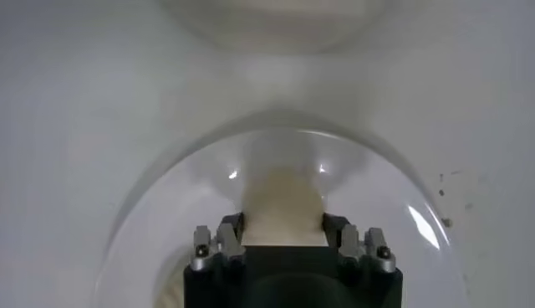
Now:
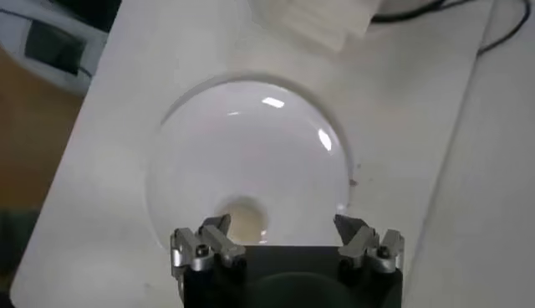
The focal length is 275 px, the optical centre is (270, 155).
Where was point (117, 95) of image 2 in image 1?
[17, 249]
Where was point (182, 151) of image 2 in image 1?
[158, 293]
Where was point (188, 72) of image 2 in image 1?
[118, 160]
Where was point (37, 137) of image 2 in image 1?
hidden
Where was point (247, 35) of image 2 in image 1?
[185, 65]
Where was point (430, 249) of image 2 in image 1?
out of view
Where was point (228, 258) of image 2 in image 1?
on the gripper
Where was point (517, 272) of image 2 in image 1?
out of view
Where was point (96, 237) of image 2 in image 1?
out of view
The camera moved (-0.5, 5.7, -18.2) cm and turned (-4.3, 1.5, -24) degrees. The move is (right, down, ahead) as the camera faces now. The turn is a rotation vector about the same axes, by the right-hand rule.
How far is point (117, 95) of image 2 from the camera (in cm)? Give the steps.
Same point in image 1: (17, 249)
Lens distortion: small
Corrected for the turn = (17, 249) rotated by (4.3, -1.5, 24) degrees = (-7, 116)
Disparity in x = -7 − 117 = -124 px
Pixels from centre = -7 − 270 = -277 px
Depth = (focal length × move right − pixels from centre × move ahead) / disparity = (275 × (-0.5) − (-277) × (-18.2)) / (-124) = (-137.5 − 5041.4) / (-124) = -5178.9 / (-124) = 41.8 cm
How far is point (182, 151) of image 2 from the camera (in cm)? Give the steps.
Same point in image 1: (158, 293)
Lens distortion: small
Corrected for the turn = (158, 293) rotated by (4.3, -1.5, 24) degrees = (111, 213)
Disparity in x = 111 − 182 = -71 px
Pixels from centre = 111 − 270 = -159 px
Depth = (focal length × move right − pixels from centre × move ahead) / disparity = (275 × (-0.5) − (-159) × (-18.2)) / (-71) = (-137.5 − 2893.8) / (-71) = -3031.3 / (-71) = 42.7 cm
